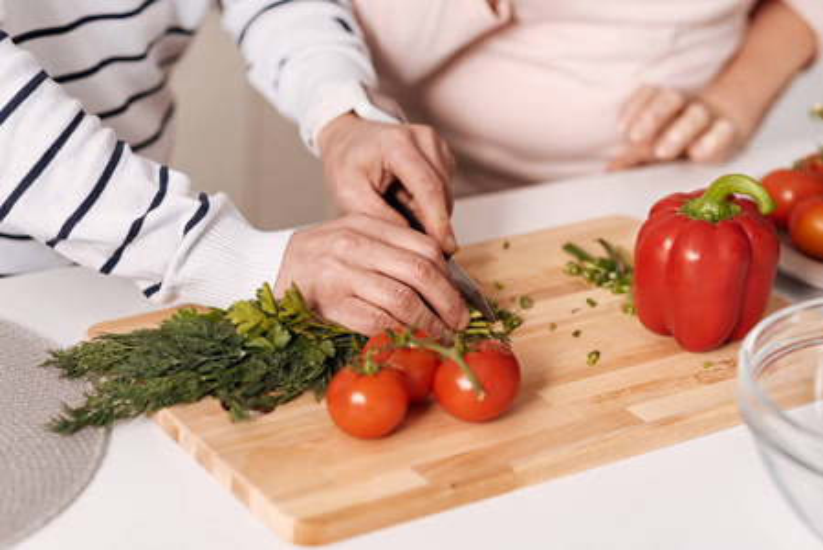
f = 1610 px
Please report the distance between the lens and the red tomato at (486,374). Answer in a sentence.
From the viewpoint of this photo, the red tomato at (486,374) is 90.3 cm away.
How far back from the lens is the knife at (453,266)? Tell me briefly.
The knife at (453,266) is at a depth of 106.4 cm.
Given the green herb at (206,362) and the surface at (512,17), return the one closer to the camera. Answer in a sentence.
Comparing how far the green herb at (206,362) and the surface at (512,17) are from the camera, the nearer is the green herb at (206,362).
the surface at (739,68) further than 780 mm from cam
yes
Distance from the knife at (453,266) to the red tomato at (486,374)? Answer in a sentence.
The direct distance between the red tomato at (486,374) and the knife at (453,266) works out to 17.3 cm.
